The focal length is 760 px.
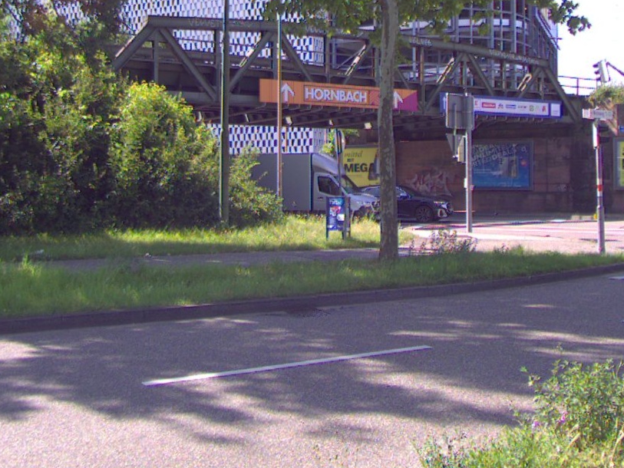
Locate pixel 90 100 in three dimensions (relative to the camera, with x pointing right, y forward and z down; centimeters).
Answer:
(-728, 2405, -417)

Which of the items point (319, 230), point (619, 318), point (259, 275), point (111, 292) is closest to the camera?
point (619, 318)

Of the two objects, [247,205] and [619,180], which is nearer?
[247,205]

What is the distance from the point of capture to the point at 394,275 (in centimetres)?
1170

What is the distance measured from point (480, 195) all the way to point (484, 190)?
1.26ft

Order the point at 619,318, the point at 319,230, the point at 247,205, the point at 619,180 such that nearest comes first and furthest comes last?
the point at 619,318
the point at 319,230
the point at 247,205
the point at 619,180

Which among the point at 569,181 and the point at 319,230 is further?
the point at 569,181

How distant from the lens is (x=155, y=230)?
1980 cm

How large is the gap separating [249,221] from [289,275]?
9461mm

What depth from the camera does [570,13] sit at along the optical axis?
15672 mm

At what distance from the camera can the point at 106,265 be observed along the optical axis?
12250mm

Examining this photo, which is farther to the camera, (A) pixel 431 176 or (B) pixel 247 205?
(A) pixel 431 176

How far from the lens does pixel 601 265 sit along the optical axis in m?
15.3

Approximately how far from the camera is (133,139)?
2293 centimetres

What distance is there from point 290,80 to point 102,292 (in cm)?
2582

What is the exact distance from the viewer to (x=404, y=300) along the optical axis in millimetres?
10673

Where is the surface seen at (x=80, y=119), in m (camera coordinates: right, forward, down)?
(-7.01, 22.26, -3.32)

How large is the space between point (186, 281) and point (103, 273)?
1630 millimetres

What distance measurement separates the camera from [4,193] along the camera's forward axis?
20077 millimetres

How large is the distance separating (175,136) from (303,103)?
13.2 meters

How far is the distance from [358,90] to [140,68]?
35.1 ft

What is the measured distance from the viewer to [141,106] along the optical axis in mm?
25886

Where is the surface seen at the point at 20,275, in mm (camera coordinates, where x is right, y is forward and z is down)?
(-4018, 10213, 552)
